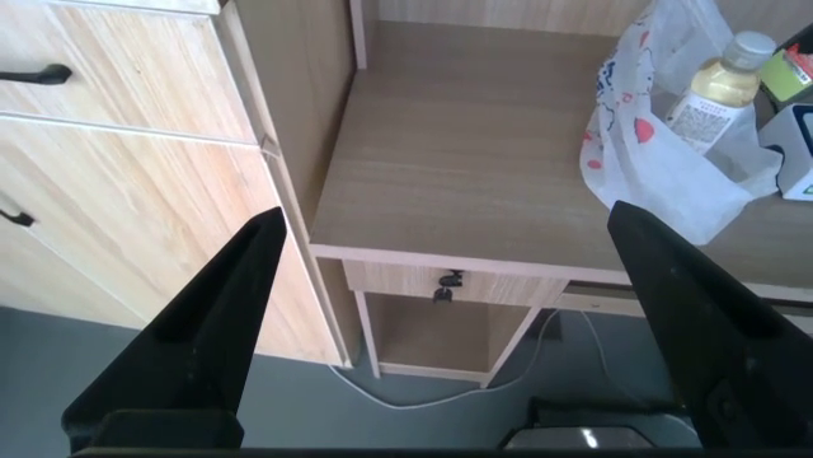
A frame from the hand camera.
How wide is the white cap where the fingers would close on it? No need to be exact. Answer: 4cm.
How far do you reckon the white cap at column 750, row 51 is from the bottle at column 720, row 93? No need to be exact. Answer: 4cm.
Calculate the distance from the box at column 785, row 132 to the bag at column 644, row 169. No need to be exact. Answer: 22cm.
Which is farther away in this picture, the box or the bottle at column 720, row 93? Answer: The box.
